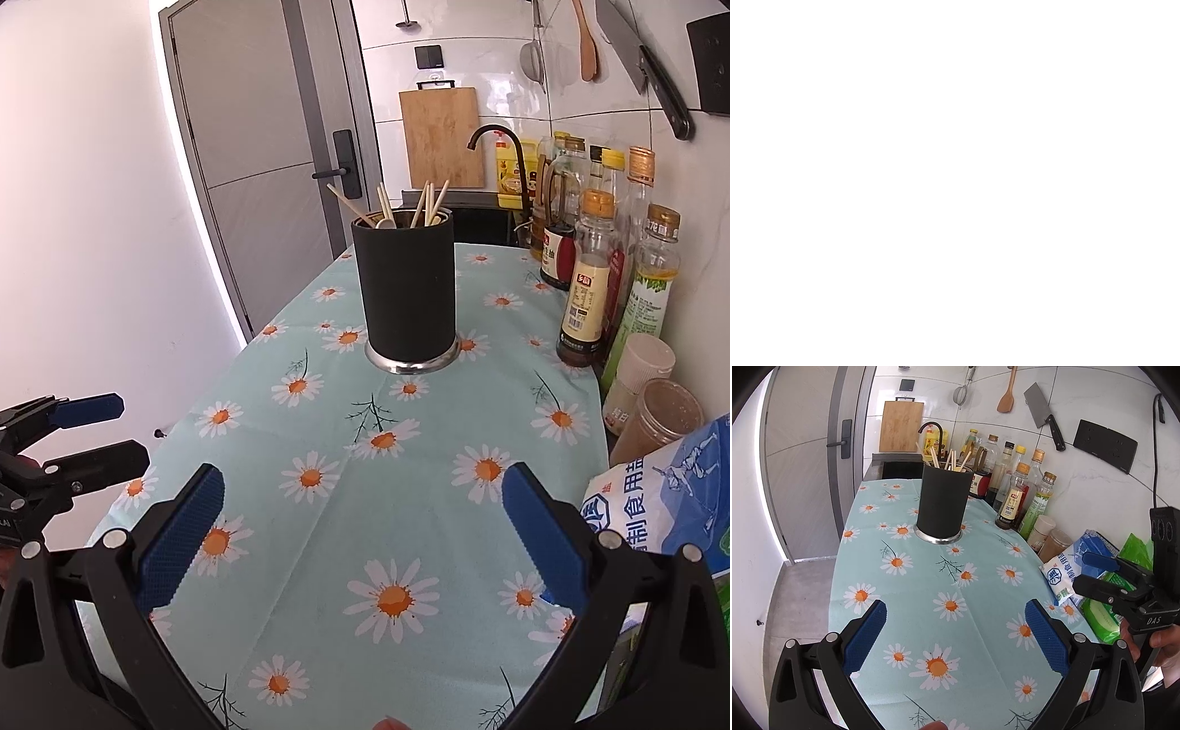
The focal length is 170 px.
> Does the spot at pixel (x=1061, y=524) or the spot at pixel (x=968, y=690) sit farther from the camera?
spot at pixel (x=1061, y=524)
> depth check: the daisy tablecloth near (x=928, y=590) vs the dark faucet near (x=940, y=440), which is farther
dark faucet
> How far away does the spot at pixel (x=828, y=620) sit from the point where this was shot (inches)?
7.7
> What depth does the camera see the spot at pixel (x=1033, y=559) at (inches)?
16.4
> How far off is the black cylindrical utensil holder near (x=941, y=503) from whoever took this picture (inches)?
13.2
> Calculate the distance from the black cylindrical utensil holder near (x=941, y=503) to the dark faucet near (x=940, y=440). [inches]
31.8
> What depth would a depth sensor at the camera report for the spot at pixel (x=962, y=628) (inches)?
9.6
